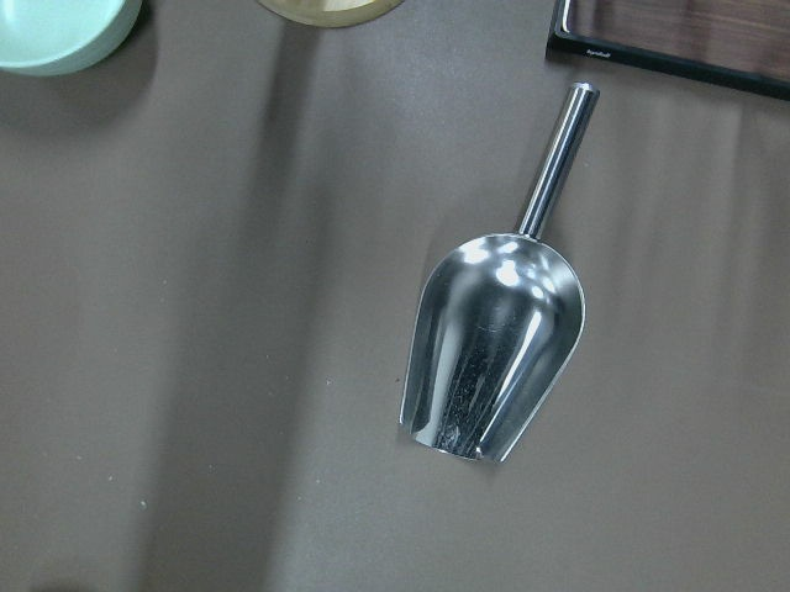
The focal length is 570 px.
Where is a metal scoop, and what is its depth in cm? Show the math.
Position in the image: (500, 317)
Opposite edges: (470, 242), (584, 312)
Span in pixels = √((584 - 470)² + (312 - 242)²) = 134 px
Real span ≈ 8.0 cm
Depth = focal length × real span / span in pixels = 570 × 8.0 / 134 = 34.0 cm
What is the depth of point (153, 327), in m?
0.374
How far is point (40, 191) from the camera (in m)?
0.375
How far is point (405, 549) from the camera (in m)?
0.372
